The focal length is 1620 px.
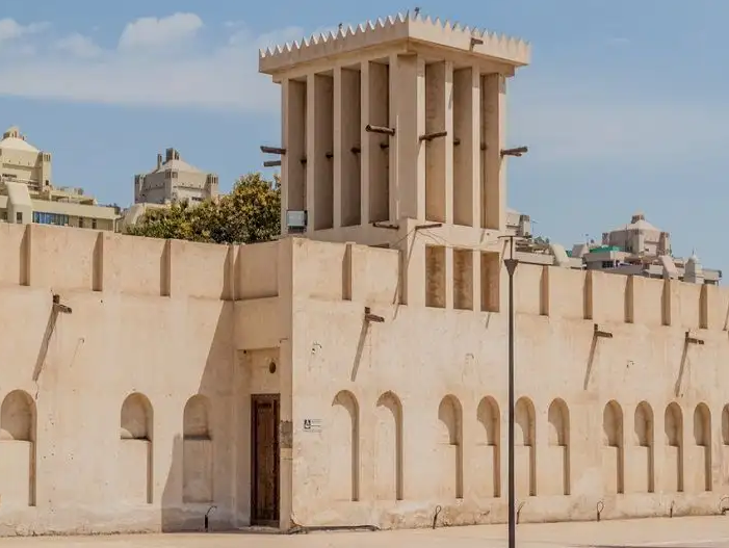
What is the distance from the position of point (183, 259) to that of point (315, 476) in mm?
4943

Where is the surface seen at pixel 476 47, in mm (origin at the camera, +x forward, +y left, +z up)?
(35267, -2440, 4924)

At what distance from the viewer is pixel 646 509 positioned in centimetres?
3902

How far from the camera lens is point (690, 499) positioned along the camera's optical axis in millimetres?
40238

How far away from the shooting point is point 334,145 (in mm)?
35372

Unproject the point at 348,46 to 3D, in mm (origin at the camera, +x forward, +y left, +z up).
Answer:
(34712, 333, 4868)

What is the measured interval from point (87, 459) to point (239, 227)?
33083 millimetres

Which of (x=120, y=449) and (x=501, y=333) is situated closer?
(x=120, y=449)

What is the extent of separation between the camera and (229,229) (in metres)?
62.4

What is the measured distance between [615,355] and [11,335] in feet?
51.9

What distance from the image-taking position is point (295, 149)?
36531 millimetres

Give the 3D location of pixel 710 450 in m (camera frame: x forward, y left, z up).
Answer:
(40.98, -8.74, -4.46)

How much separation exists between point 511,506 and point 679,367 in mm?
16510

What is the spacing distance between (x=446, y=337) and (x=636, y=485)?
24.9 feet

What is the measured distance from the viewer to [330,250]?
32.4 metres

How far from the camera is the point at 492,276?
3593 cm

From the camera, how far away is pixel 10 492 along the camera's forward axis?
93.2 feet

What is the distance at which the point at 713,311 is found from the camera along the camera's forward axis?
41.9 metres

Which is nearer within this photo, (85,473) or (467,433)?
(85,473)

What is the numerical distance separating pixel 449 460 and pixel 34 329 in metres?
9.95
